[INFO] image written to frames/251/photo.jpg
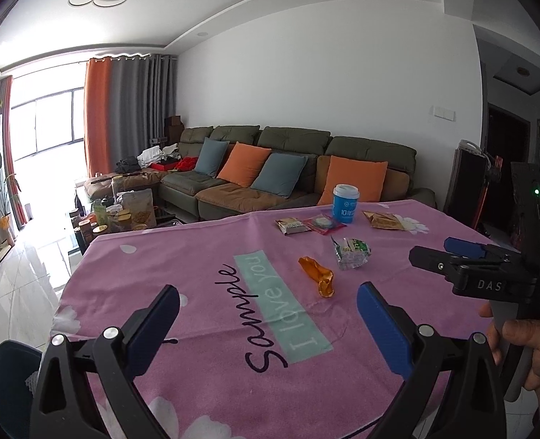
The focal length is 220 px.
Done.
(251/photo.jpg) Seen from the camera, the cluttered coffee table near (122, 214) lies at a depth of 0.89 m.
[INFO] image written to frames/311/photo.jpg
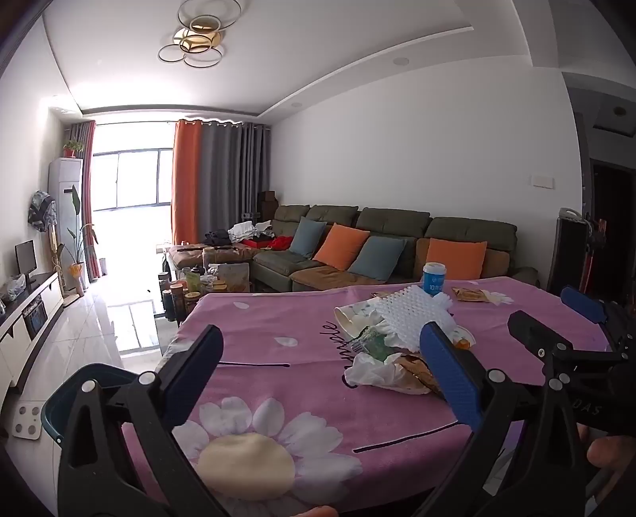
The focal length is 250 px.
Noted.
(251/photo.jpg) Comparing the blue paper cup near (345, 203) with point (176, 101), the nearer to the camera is the blue paper cup near (345, 203).
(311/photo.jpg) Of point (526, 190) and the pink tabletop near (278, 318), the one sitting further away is point (526, 190).
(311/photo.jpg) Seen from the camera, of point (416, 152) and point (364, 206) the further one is point (364, 206).
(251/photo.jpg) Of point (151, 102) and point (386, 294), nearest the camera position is point (386, 294).
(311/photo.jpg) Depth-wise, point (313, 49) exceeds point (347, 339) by 1.33 m.
